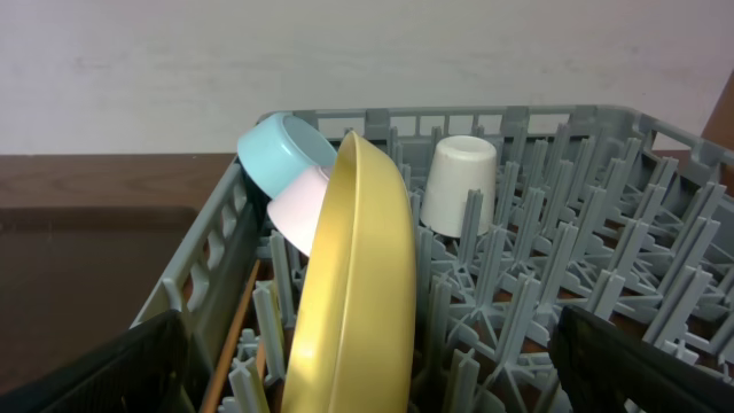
(1) The plate seen at (357, 286) — how much sideways and how much up or down to line up? In centimetres, please. A rough figure will do.
Solution: 0 centimetres left and 2 centimetres up.
